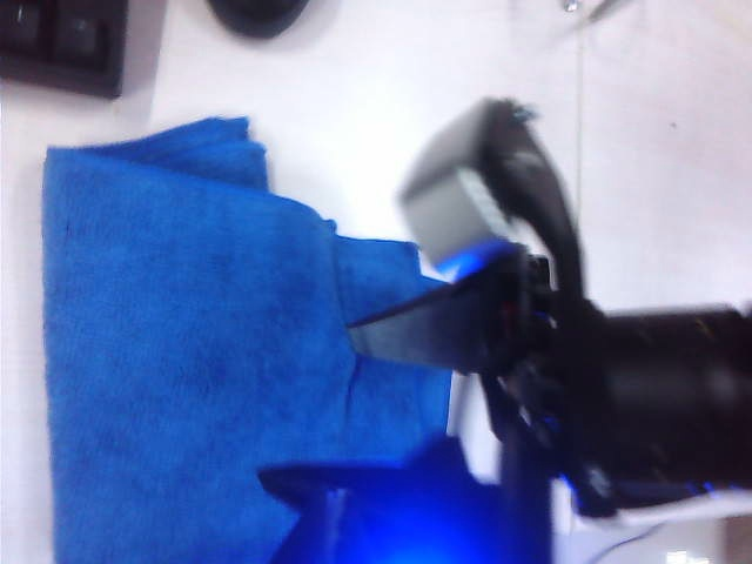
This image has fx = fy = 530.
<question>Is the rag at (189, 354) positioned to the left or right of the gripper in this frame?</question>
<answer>left</answer>
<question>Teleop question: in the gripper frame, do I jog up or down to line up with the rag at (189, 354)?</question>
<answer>down</answer>
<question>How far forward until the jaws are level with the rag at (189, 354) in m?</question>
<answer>~0.113 metres</answer>
